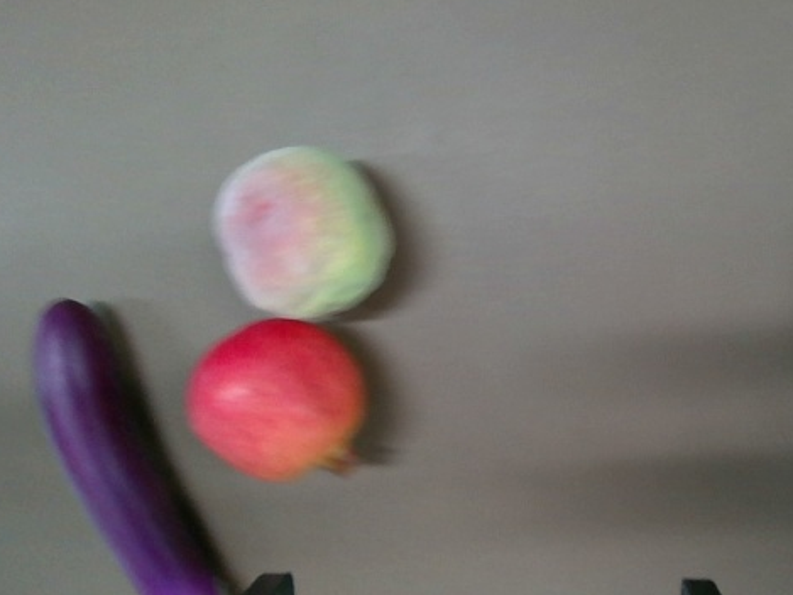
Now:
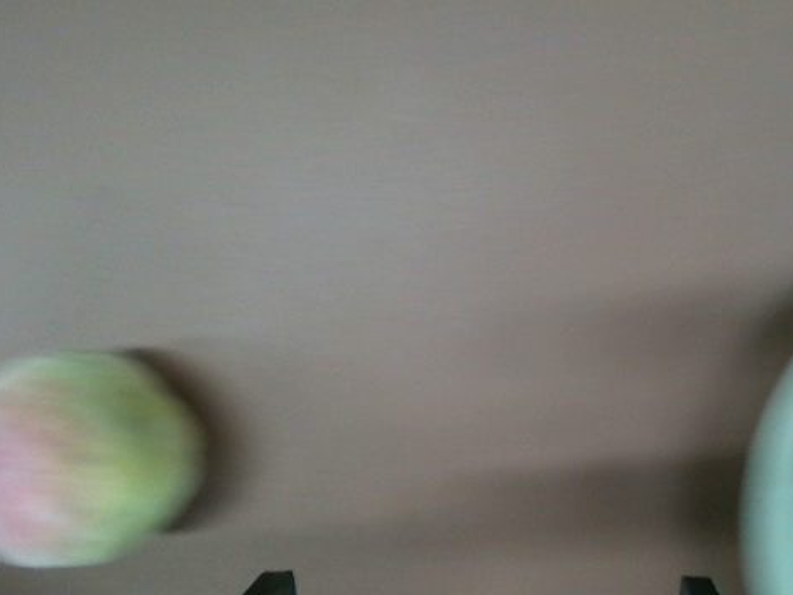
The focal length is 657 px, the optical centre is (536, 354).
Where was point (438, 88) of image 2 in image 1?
out of view
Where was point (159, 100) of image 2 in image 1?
out of view
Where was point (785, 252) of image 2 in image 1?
out of view
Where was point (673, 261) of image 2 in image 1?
out of view
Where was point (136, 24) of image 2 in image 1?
out of view
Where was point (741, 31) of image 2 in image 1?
out of view
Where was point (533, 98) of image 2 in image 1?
out of view
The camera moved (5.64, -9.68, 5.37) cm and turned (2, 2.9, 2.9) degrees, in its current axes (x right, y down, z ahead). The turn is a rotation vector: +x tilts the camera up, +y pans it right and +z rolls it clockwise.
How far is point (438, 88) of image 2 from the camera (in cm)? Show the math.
Same point in image 1: out of view, so can't triangulate
Depth ≈ 25.4 cm
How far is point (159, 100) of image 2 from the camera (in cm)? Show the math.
Same point in image 1: out of view, so can't triangulate
Depth ≈ 26.4 cm
